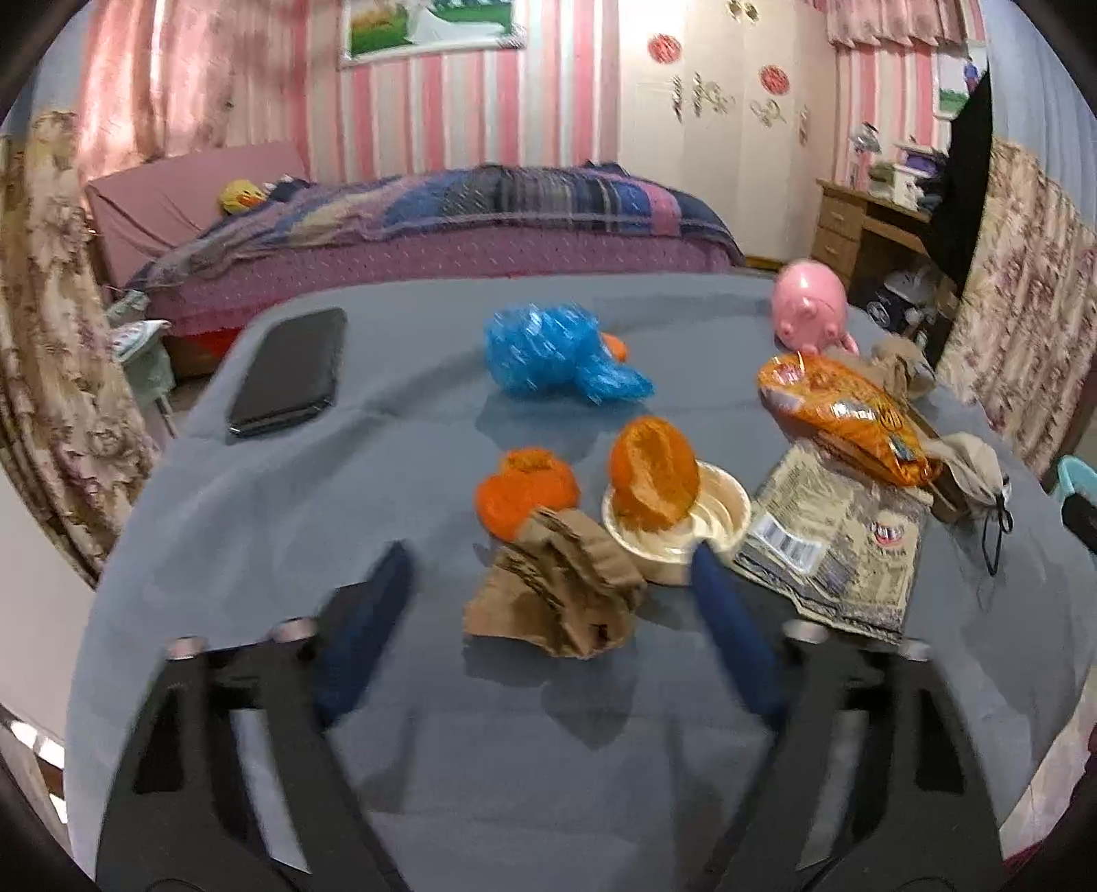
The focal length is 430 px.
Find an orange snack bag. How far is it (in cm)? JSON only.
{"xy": [851, 413], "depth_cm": 19.8}
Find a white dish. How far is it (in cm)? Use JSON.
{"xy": [718, 519], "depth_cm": 16.5}
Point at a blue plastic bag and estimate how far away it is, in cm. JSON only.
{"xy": [535, 351], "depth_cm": 22.6}
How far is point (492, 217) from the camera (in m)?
1.039
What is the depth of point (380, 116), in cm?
221.0
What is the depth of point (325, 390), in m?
0.243
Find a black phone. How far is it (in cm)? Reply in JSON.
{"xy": [291, 379], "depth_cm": 25.5}
